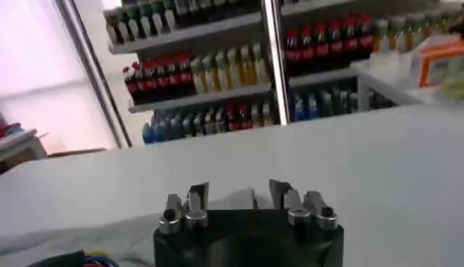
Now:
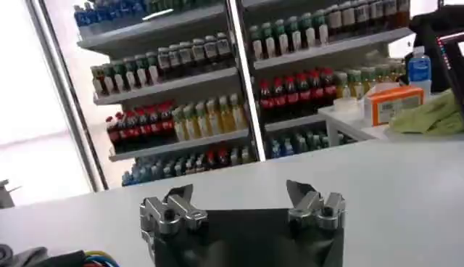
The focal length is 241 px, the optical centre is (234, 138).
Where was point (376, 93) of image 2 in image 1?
[430, 48]
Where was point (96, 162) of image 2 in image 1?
[116, 113]
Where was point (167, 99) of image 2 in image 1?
[185, 48]
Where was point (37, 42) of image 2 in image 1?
out of view
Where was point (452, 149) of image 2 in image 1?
out of view
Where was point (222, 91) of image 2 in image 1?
[245, 41]
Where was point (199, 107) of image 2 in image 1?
[219, 57]
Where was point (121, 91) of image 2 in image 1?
[136, 39]
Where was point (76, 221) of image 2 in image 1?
[105, 179]
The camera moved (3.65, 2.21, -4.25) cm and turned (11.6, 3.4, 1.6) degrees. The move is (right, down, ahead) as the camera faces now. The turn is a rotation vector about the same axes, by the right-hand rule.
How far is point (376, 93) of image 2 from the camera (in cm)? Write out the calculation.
Match in image 1: (430, 48)
Lens distortion: small
Without the rotation = (430, 48) rotated by (-11.6, -3.4, -1.6) degrees = (396, 98)
Shift in x = 396 - 376 = 20 px
Pixels from centre = 396 - 234 = 162 px
Depth = (focal length * move right - pixels from centre * move ahead) / shift = (241 * 3.65 - 162 * (-4.25)) / 20 = (879.65 - (-688.5)) / 20 = 1568.15 / 20 = 78.4 cm
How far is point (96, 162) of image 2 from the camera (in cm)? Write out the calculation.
Match in image 1: (116, 113)
Lens distortion: small
Without the rotation = (116, 113) rotated by (-11.6, -3.4, -1.6) degrees = (98, 166)
Shift in y = 166 - 162 = 4 px, too small to triangulate
Estimated depth: about 141.9 cm
